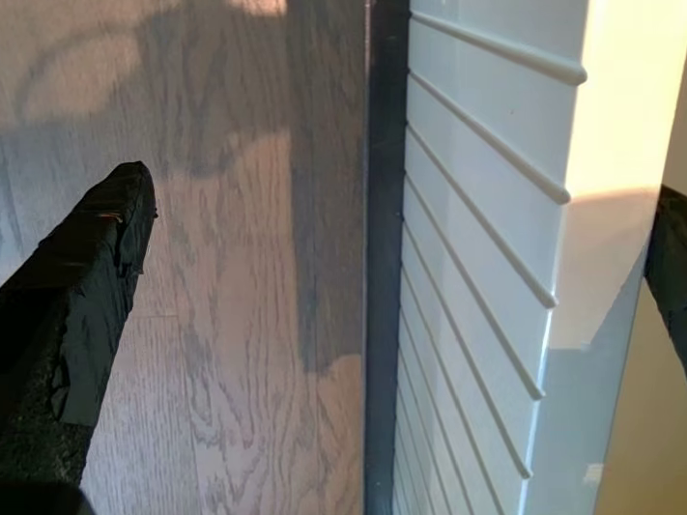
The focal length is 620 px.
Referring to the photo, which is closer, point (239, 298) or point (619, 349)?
point (619, 349)

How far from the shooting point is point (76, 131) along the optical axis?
50.7cm

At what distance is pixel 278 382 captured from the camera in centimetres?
63.0

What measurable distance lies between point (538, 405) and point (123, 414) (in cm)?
57.6

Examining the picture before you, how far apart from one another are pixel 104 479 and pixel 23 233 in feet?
0.932

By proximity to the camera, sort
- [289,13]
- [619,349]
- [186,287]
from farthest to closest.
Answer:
[186,287], [289,13], [619,349]

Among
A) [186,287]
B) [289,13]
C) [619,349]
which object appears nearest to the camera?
[619,349]

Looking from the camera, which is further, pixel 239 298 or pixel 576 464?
pixel 239 298

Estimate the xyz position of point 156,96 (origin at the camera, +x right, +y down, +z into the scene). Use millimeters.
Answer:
(-153, -132, 500)

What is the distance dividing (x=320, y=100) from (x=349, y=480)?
0.412m

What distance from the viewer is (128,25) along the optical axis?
475mm

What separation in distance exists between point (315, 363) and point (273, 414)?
0.074 meters

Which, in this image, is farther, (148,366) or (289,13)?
(148,366)

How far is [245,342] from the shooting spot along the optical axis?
0.606m

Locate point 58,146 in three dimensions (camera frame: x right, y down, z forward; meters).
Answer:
(-0.237, -0.093, 0.510)

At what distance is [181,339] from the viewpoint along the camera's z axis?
1.965 feet

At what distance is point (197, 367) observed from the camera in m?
0.613

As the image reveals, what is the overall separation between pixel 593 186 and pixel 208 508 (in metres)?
0.673

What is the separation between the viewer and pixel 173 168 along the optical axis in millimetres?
527

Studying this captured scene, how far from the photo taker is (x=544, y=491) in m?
0.142

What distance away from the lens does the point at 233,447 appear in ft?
2.163

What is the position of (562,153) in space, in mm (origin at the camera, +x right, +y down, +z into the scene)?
(41, -20, 116)

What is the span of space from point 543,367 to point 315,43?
1.369ft
